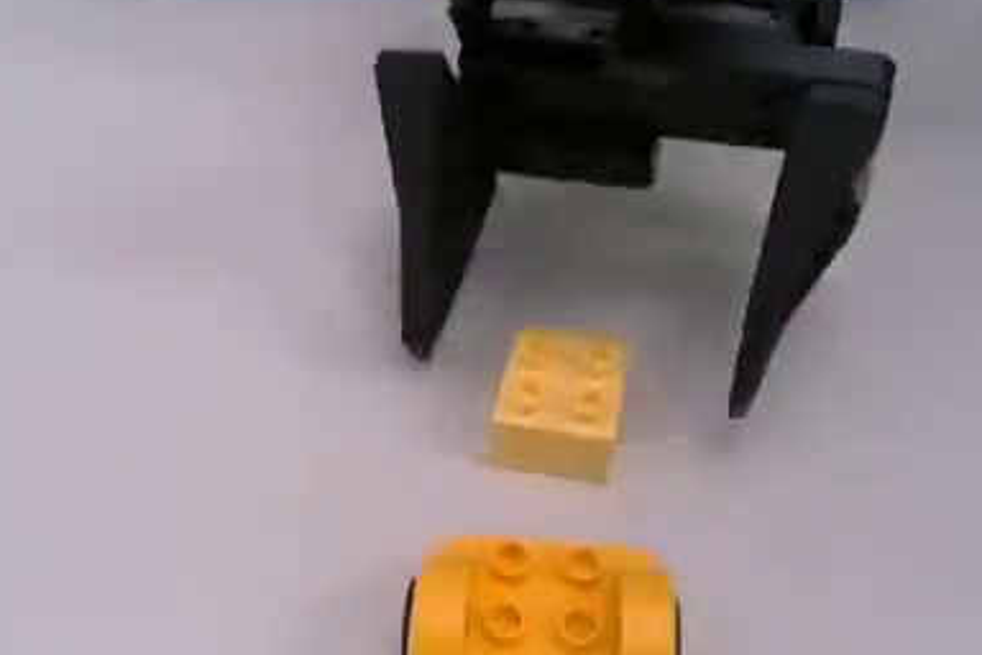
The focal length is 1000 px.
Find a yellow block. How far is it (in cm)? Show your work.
Position in the image: (558, 405)
Endpoints: (548, 474), (572, 331)
Size in the image = √((572 − 548)² + (474 − 331)²) = 145 px
True size ≈ 4.1 cm
Distance = focal length × true size ÷ size in the image = 1000 × 4.1 ÷ 145 = 28.3 cm
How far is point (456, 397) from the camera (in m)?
0.287
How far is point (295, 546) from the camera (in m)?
0.256
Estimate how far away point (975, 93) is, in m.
0.384
